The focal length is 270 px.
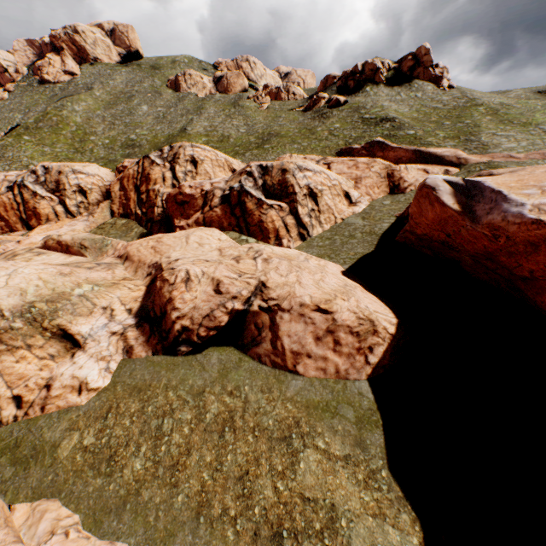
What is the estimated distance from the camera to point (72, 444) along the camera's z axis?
12.5m

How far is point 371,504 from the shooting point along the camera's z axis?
937 cm

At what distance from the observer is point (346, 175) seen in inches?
1215

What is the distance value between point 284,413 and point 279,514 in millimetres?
3550

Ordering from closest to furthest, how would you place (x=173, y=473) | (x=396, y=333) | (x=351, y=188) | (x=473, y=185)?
(x=173, y=473) < (x=396, y=333) < (x=473, y=185) < (x=351, y=188)

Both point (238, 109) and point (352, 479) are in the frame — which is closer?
point (352, 479)

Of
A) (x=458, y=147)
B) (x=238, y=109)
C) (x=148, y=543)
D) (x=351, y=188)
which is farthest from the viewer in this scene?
(x=238, y=109)

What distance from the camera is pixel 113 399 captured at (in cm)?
1392

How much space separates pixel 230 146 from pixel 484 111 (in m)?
43.7

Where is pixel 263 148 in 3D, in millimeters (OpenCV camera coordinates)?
(-1738, -22147, 48375)

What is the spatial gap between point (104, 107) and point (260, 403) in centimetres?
8766

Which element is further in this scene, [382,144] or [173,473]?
[382,144]

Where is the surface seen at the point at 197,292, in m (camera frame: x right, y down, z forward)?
(-4.41, 1.12, 15.95)

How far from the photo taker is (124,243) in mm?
27219

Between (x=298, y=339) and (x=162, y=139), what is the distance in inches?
2368

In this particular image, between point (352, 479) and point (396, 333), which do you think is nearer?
point (352, 479)

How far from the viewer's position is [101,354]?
15.3 meters

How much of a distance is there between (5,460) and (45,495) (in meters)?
3.28

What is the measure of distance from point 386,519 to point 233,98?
87.0 m

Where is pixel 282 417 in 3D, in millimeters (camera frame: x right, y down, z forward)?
(441, 6497, 12266)

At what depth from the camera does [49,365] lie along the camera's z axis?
48.0 feet

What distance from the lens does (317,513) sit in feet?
30.9

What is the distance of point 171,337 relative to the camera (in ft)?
51.6
